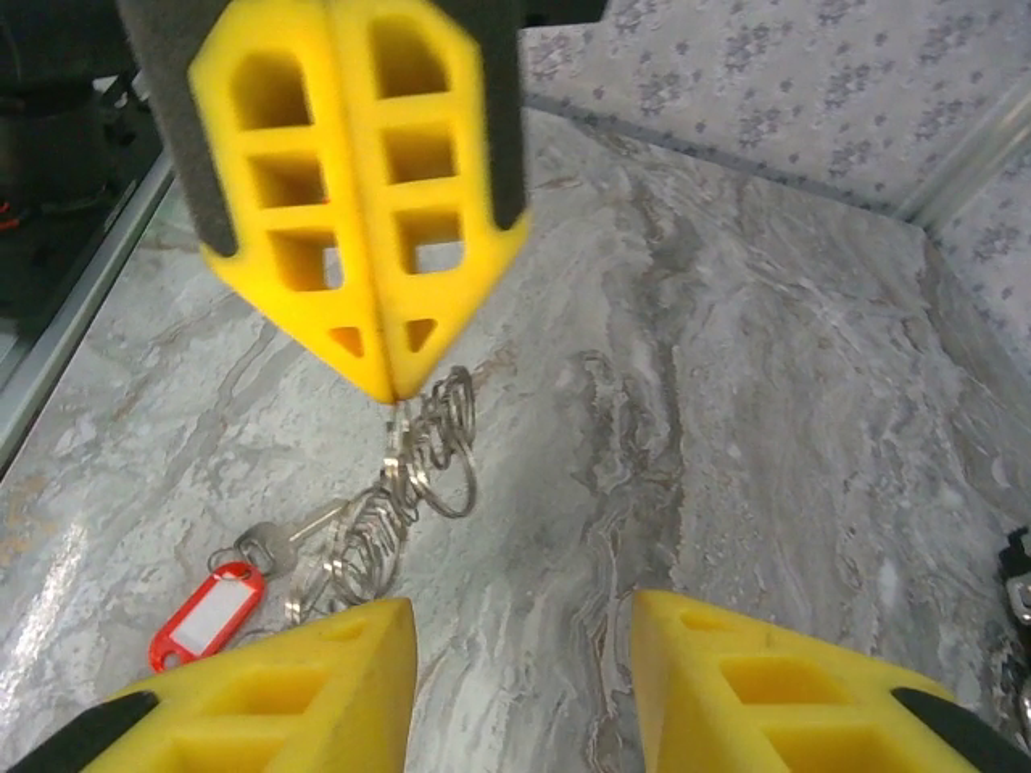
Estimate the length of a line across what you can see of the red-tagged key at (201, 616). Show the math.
Actual span: about 2.4 cm
Opposite edges: (185, 601), (229, 641)
Apparent span = sqrt((229 - 185)^2 + (641 - 601)^2) = 59 px
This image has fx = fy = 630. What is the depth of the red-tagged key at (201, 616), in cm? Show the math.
Depth = focal length * actual span / apparent span = 630 * 2.4 / 59 = 25.6 cm
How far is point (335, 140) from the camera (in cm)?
8.8
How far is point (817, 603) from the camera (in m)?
0.341
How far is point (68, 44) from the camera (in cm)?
26.6
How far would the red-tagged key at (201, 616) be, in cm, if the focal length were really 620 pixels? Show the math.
Depth = focal length * actual span / apparent span = 620 * 2.4 / 59 = 25.2 cm
